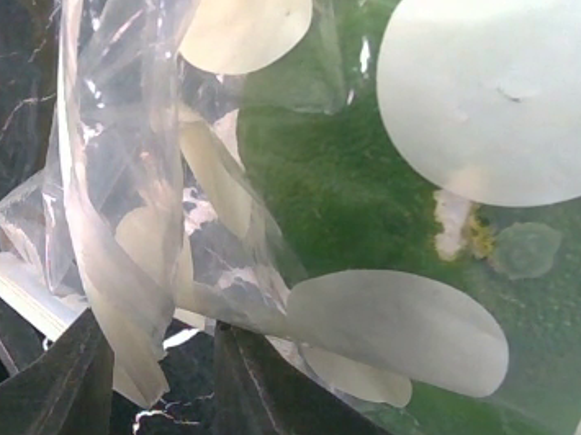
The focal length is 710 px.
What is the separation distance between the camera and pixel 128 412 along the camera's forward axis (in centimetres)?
25.6

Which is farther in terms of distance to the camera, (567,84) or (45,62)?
(45,62)

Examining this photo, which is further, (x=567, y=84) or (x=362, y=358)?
(x=362, y=358)

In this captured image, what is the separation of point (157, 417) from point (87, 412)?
15.9 cm

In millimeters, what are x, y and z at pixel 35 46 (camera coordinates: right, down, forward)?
(-85, -57, 227)

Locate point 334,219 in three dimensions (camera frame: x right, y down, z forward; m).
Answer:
(0.006, 0.000, 0.113)

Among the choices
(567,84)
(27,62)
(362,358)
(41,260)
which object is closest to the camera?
(567,84)

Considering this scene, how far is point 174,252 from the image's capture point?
124mm

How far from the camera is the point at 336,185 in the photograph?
0.11m

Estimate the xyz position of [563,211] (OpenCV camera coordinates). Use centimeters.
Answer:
(3.7, -0.1, 10.4)

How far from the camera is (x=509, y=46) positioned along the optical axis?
9.8 centimetres

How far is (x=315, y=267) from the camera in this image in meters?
0.12

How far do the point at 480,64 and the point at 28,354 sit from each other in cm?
22.5

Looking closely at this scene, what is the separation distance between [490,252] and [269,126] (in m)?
0.04

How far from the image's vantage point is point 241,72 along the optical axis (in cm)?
10.8

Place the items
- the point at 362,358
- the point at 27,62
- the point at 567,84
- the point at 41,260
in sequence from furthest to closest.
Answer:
the point at 27,62
the point at 41,260
the point at 362,358
the point at 567,84

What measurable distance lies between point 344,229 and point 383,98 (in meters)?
0.02

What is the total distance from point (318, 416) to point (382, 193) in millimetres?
35

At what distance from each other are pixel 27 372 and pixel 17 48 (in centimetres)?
16.0

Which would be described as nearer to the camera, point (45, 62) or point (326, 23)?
point (326, 23)

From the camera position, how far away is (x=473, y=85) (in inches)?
3.95

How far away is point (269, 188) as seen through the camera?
115 millimetres

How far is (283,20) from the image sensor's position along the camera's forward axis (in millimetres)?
104
